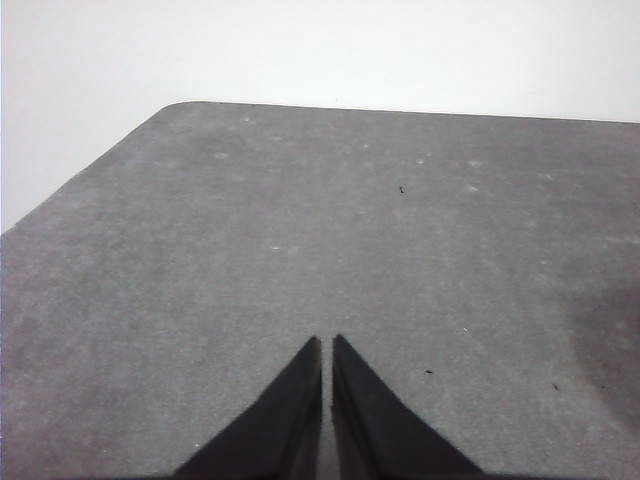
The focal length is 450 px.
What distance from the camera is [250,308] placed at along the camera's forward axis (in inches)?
12.57

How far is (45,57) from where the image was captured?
68.8cm

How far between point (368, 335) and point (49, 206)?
335mm

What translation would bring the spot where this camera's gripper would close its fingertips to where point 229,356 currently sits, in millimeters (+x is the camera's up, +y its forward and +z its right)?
(-42, 158, -62)

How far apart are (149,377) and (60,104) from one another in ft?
2.08

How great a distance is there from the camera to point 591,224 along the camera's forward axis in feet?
1.43

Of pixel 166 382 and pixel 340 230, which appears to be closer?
pixel 166 382

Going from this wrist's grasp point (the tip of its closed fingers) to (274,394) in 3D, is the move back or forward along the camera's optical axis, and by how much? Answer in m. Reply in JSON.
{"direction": "back", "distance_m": 0.033}

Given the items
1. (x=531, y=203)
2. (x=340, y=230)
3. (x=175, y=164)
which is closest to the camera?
(x=340, y=230)

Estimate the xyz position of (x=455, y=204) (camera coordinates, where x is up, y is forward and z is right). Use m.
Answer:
(0.037, 0.464, 0.130)

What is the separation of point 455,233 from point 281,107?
417mm

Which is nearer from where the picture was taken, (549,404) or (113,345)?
(549,404)

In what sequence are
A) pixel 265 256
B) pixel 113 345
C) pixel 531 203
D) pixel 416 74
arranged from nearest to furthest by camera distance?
pixel 113 345 → pixel 265 256 → pixel 531 203 → pixel 416 74

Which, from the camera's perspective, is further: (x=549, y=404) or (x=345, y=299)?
(x=345, y=299)

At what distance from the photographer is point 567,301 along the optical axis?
1.104ft

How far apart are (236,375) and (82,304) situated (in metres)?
0.13

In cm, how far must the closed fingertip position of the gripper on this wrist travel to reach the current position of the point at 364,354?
17.0

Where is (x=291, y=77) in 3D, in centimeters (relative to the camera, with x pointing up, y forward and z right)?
(25.2, 70.2, -5.6)

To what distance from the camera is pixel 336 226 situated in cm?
41.9

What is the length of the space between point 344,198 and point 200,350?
0.769ft

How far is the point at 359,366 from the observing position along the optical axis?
0.10 metres

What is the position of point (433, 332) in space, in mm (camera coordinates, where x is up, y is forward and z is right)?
(-62, 305, 71)

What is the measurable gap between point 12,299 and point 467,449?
0.31 m

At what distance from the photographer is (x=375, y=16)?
655 millimetres

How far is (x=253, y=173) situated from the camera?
1.674 ft

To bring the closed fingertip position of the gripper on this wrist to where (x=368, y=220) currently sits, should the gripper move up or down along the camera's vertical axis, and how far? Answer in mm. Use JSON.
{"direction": "up", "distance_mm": 49}

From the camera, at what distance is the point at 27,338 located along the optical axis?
290 millimetres
